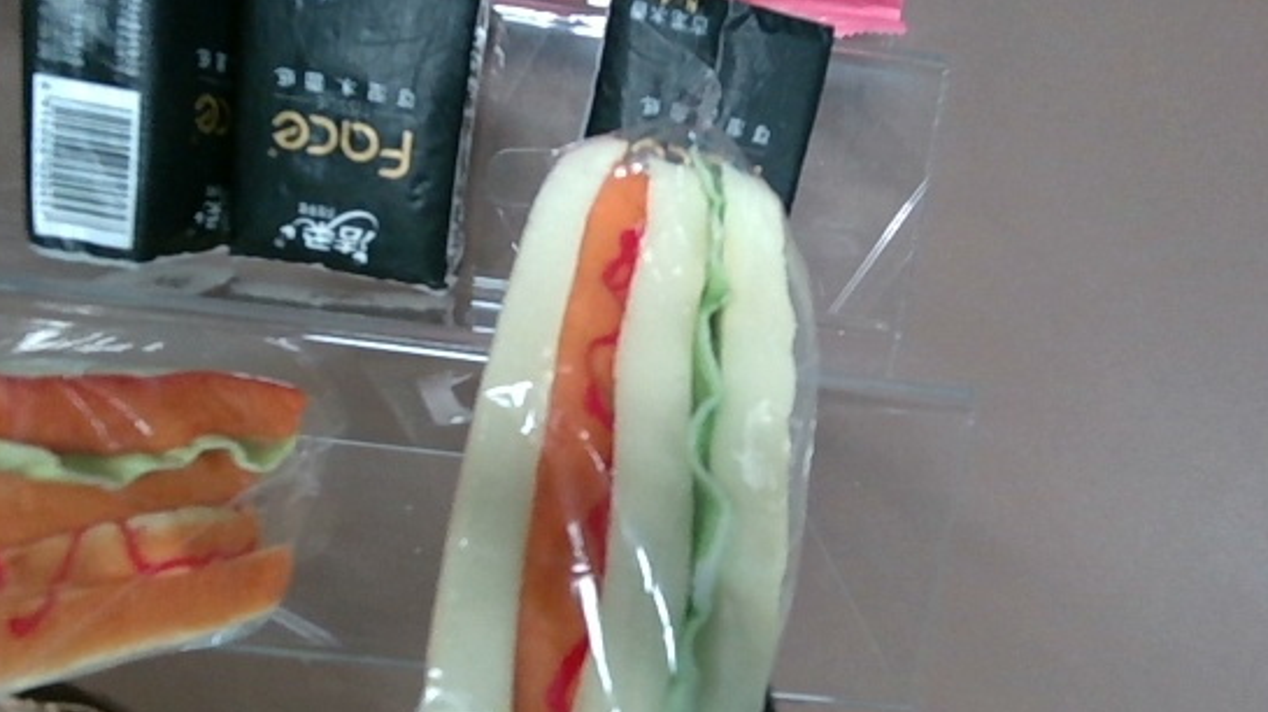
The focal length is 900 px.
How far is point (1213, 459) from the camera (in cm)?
36.4
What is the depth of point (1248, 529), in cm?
37.2
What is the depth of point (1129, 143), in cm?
33.6
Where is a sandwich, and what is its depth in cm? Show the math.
Position in the image: (608, 615)
Edge pixels: (450, 531), (786, 582)
Span in pixels = √((786 - 450)² + (582 - 531)²) = 340 px
Real span ≈ 5.0 cm
Distance = focal length × real span / span in pixels = 900 × 5.0 / 340 = 13.2 cm
